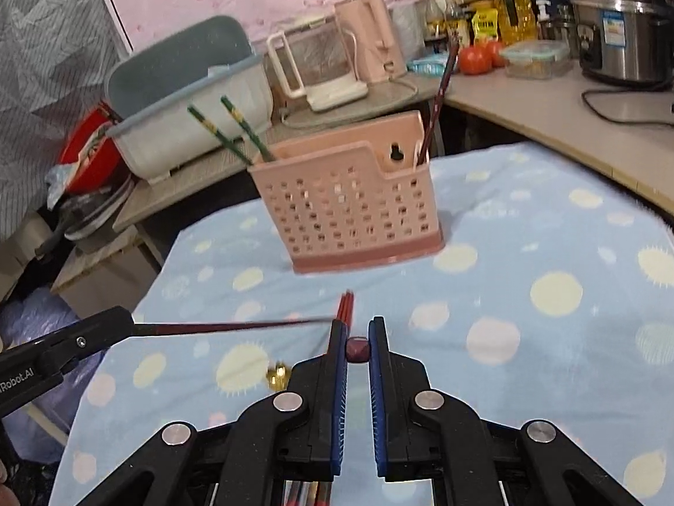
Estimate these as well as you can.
Q: What's the minimum gripper opening that fits around the pink basket at (345, 207)? A rough figure will do. Reply in plain English.
A: In reality, the pink basket at (345, 207) is 18 cm wide.
Q: From the camera's point of view, which is nearer: the blue cloth at (559, 304) or the pink basket at (345, 207)? Reply in plain English.
A: The blue cloth at (559, 304) and the pink basket at (345, 207) differ in depth, and the closer of them is the blue cloth.
